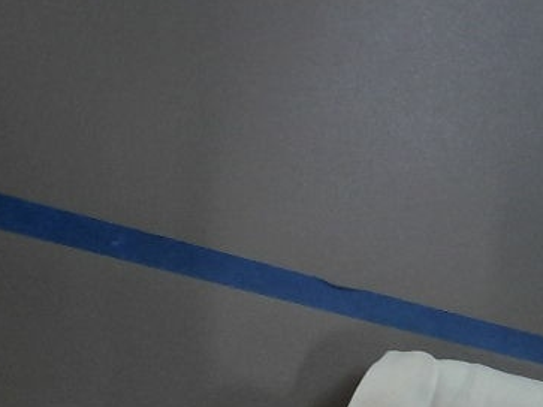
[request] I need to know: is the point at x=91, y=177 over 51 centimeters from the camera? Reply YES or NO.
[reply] NO
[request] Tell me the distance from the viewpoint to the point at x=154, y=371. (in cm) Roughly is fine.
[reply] about 20 centimeters
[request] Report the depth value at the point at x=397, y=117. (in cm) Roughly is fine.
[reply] about 24 centimeters
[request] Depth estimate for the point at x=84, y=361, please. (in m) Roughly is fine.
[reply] about 0.20 meters
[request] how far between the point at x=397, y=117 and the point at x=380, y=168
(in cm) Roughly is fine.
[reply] about 2 centimeters
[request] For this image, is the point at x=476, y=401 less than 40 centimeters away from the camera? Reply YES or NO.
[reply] YES
